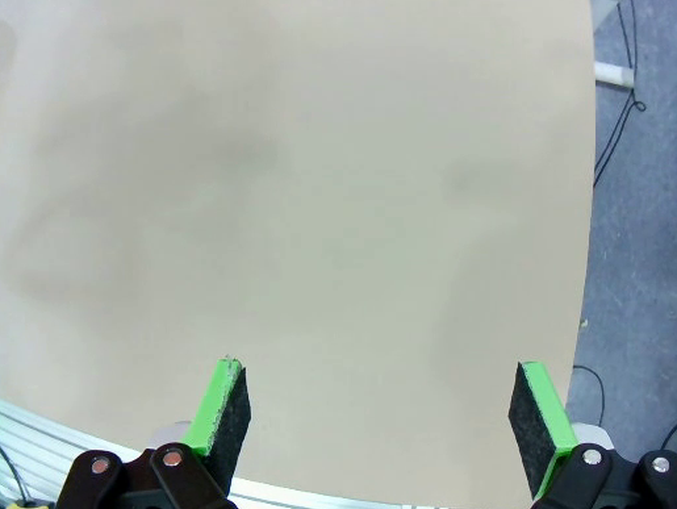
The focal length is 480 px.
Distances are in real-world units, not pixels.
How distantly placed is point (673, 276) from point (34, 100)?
5.126 ft

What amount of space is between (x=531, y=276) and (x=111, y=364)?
41.7 cm

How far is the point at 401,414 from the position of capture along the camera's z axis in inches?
16.05

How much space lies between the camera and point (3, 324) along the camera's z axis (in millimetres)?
468

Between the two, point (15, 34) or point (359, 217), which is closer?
point (359, 217)

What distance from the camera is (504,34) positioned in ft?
1.306

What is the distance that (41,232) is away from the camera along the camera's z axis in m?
0.459

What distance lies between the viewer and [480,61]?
40.1cm

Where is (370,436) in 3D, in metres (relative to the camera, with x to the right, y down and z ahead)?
(0.027, 0.164, 0.411)

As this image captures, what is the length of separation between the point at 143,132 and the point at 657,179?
4.519 feet

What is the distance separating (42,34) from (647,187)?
1.480m

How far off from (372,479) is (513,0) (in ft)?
1.562

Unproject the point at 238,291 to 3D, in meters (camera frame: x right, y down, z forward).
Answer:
(-0.091, 0.033, 0.428)

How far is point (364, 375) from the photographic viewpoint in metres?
0.412

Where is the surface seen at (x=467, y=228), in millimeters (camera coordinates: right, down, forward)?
(111, -23, 402)

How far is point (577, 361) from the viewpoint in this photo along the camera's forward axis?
4.051 feet

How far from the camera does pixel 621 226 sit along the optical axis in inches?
47.82

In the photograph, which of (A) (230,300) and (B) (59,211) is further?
(B) (59,211)

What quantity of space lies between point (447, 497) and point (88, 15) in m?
0.646

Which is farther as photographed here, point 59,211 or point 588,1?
point 59,211

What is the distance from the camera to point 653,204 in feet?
3.928
